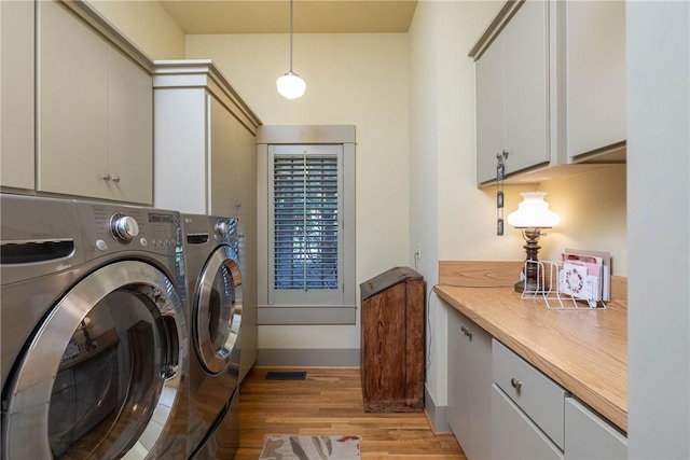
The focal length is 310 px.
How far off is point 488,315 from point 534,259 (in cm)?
61

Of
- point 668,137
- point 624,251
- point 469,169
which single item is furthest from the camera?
point 469,169

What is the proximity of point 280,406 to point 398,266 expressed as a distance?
55.2 inches

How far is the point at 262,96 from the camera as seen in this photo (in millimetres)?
2684

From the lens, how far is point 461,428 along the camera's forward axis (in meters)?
1.51

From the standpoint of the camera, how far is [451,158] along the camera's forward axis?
1.81 meters

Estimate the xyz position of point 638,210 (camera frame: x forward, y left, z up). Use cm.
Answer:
(43, -41, 3)

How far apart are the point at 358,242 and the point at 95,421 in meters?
2.09

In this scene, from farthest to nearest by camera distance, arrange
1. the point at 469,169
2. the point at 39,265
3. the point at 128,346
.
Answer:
the point at 469,169
the point at 128,346
the point at 39,265

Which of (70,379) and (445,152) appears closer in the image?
(70,379)

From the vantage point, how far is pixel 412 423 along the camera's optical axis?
190 cm

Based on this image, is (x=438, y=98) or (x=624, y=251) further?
(x=438, y=98)

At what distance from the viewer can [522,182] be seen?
172cm

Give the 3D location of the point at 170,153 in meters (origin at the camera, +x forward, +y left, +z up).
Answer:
(1.76, 1.00, 0.44)

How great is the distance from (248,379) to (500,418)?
2003 millimetres

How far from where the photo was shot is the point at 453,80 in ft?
5.94

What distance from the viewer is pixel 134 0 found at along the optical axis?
2.01 m

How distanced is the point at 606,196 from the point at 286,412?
2.17 metres

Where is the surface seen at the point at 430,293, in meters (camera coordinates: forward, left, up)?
(1.93, -0.54, -0.40)

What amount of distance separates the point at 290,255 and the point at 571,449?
224cm

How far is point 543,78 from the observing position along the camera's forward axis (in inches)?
46.9

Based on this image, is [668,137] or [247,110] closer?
[668,137]

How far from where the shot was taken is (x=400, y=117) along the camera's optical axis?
8.79ft
